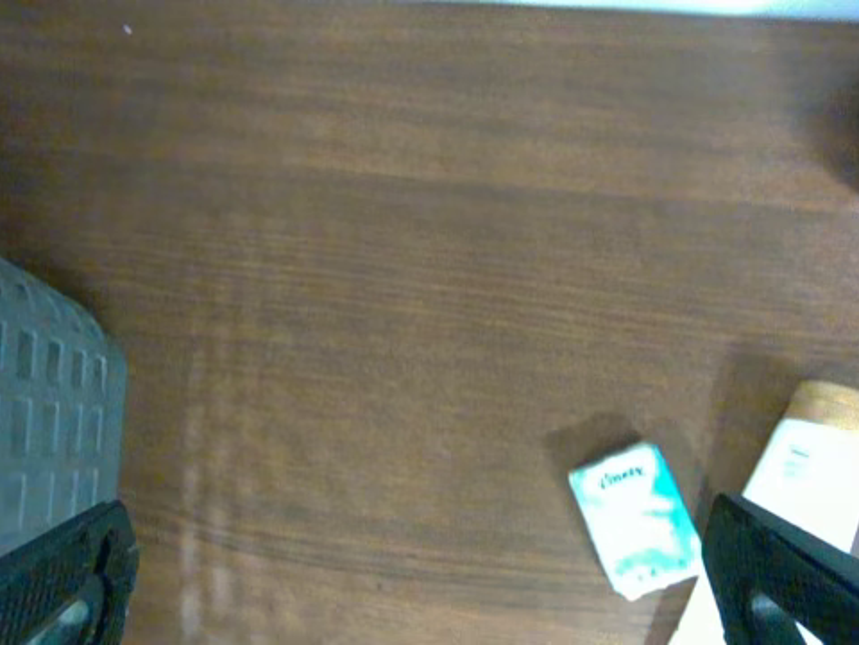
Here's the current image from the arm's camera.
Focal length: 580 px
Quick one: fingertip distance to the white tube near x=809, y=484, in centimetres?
about 31 cm
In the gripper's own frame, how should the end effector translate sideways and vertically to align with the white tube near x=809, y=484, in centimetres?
21 cm to the right, 15 cm down
